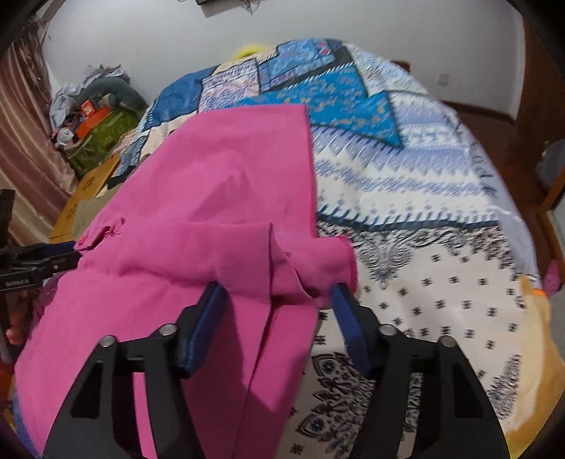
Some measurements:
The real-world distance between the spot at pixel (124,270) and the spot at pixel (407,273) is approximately 0.213 m.
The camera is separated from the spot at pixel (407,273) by 0.145 m.
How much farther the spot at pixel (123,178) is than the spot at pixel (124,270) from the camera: 0.292 m.
